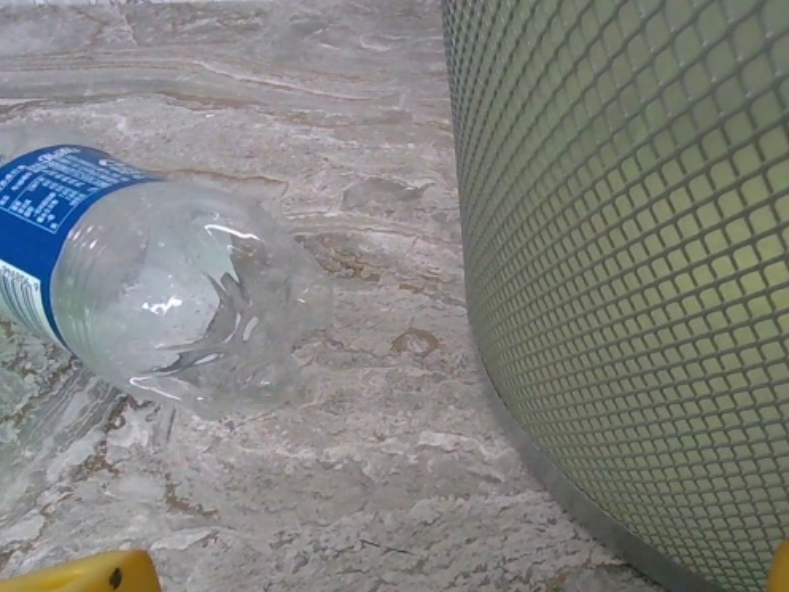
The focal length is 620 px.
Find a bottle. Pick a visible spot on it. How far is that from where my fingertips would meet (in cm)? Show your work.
Where the fingertips would meet: at (465, 576), depth ~ 9.3 cm
Bottle: at (164, 280), depth ~ 14.3 cm
Ahead = object depth - fingertip depth = 14.3 - 9.3 = 5.0 cm
Right of the fingertips ~ -6.9 cm
Down from the fingertips ~ -4.9 cm
Distance = sqrt(ahead**2 + right**2 + down**2) = sqrt(5.0**2 + (-6.9)**2 + (-4.9)**2) = 9.8 cm
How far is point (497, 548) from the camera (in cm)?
15.7
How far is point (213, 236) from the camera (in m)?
0.15
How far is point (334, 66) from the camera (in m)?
0.32
